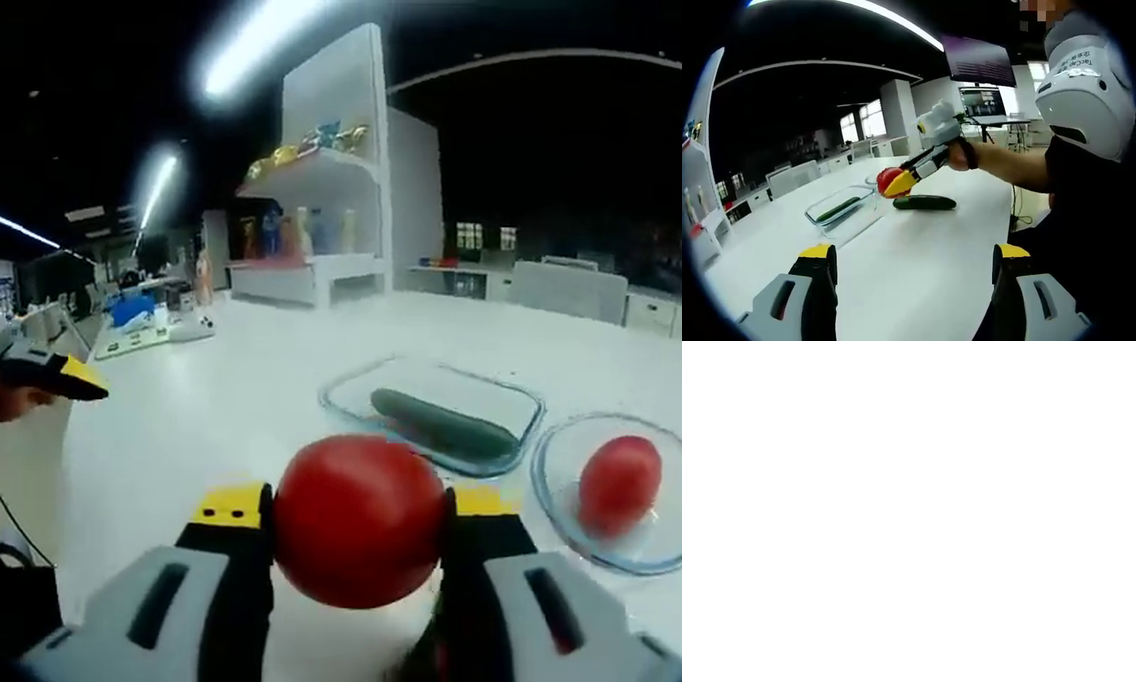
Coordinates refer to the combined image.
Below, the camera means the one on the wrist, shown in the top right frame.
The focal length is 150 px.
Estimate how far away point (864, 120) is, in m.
4.762
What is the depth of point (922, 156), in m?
0.328
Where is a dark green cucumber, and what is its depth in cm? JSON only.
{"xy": [924, 203], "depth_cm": 34.6}
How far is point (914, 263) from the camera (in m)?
0.203
